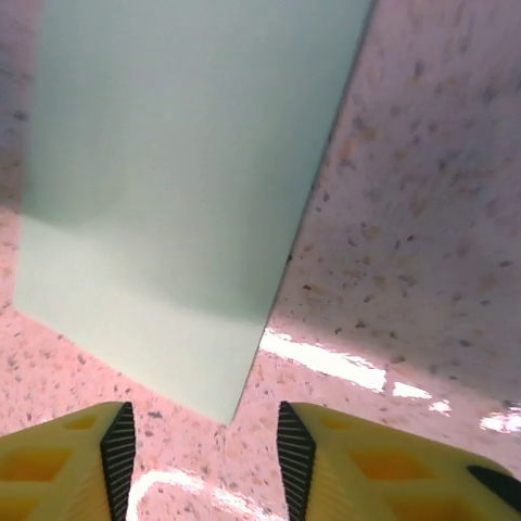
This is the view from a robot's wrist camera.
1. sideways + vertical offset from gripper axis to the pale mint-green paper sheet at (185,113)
You'd move 0.2 inches to the left and 2.3 inches up.
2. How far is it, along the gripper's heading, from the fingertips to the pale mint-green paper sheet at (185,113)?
2.1 inches from the fingertips.
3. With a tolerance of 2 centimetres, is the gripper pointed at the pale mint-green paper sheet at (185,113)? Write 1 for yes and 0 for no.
0
